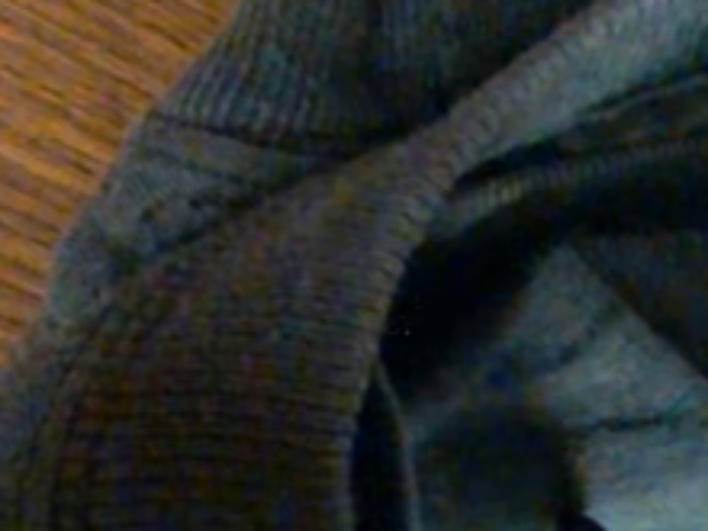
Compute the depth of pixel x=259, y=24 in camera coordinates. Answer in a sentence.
Measured from the camera, pixel x=259, y=24 is 9.2 centimeters away.
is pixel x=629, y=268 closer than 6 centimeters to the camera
No.
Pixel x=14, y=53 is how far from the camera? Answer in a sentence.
The camera sees pixel x=14, y=53 at a depth of 8.9 centimeters.
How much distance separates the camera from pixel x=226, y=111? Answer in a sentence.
The distance from the camera to pixel x=226, y=111 is 9.2 centimeters.
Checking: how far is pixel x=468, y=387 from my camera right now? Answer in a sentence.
The camera sees pixel x=468, y=387 at a depth of 10.5 centimeters.
